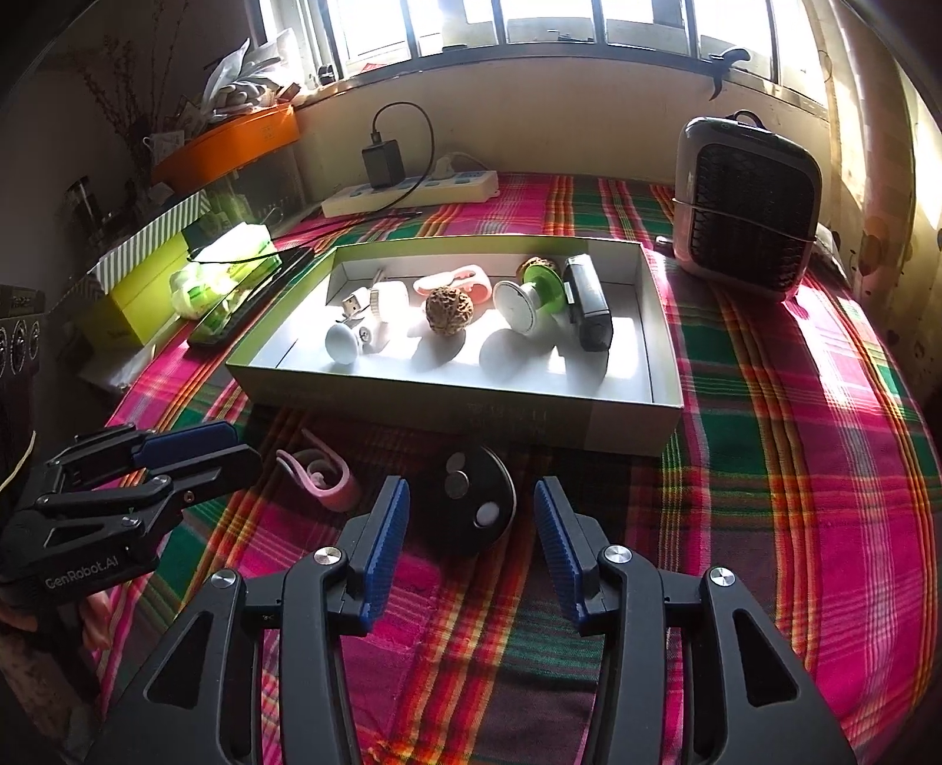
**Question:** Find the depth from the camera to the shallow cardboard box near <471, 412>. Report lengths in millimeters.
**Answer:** 153 mm

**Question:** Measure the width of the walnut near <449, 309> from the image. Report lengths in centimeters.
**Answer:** 2.9 cm

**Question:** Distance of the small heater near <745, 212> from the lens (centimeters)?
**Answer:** 17.0 cm

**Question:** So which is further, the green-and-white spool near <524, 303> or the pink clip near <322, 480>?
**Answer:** the green-and-white spool

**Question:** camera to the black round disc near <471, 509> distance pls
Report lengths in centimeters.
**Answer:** 12.7 cm

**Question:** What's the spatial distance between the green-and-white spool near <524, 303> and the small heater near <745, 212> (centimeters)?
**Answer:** 17.8 cm

